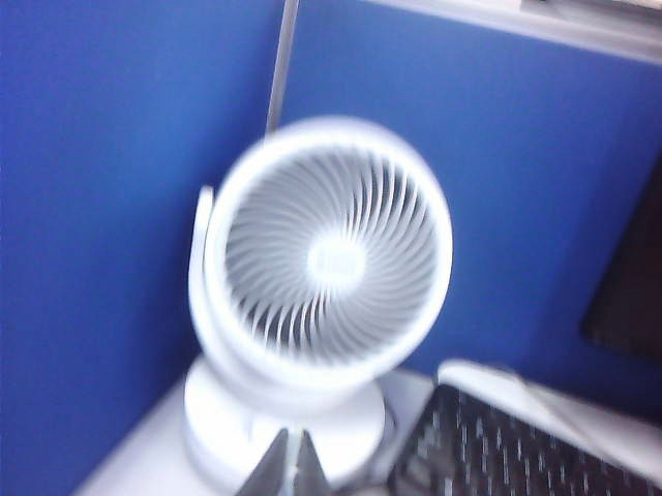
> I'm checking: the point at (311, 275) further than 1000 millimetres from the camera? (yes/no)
no
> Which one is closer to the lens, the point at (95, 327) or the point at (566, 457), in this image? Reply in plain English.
It's the point at (95, 327).
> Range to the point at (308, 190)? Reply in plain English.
Close to 372 millimetres.
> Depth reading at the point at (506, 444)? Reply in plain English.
Depth: 430 millimetres.
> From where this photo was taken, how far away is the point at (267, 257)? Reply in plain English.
I'd estimate 381 millimetres.
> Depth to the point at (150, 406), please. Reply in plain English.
Looks like 492 millimetres.
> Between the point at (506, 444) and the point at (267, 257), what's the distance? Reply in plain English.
roughly 276 millimetres
